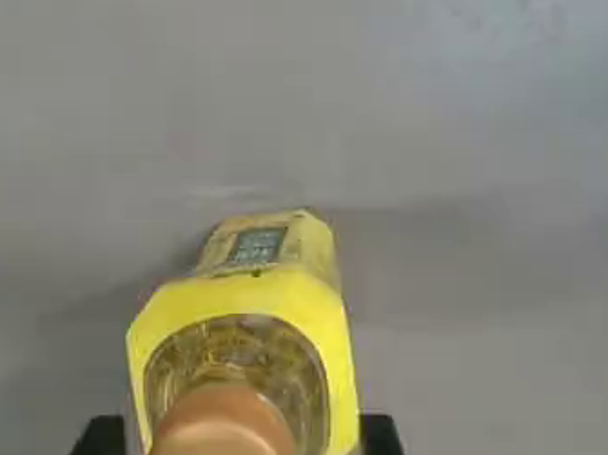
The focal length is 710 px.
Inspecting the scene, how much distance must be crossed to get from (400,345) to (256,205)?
0.101 metres

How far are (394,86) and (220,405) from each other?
0.756ft

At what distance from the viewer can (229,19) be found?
33.7 centimetres

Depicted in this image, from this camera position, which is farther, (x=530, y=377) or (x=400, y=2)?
(x=530, y=377)

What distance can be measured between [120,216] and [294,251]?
0.453 ft

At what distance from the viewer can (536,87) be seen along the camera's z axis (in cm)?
33.9

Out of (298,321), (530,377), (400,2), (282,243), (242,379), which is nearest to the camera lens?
(242,379)

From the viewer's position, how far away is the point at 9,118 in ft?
1.136

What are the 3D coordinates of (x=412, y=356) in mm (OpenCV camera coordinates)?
(55, 65, 359)

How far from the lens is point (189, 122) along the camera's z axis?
0.344 meters

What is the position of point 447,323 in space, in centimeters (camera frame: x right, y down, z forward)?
(7.2, 4.8, 35.7)

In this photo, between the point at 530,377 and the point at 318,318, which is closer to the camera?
the point at 318,318

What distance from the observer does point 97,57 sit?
1.117 ft

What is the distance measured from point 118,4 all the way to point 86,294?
0.482 feet

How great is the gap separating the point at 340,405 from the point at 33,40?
0.832 ft

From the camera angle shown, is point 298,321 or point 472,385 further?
point 472,385

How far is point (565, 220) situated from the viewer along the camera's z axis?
348 mm

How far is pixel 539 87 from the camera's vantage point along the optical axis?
33.9 cm

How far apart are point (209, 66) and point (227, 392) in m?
0.224

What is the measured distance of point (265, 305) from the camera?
181 mm

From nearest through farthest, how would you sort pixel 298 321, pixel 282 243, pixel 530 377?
1. pixel 298 321
2. pixel 282 243
3. pixel 530 377

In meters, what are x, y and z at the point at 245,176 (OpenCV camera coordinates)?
(-0.029, -0.025, 0.348)

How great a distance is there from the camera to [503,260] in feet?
1.153
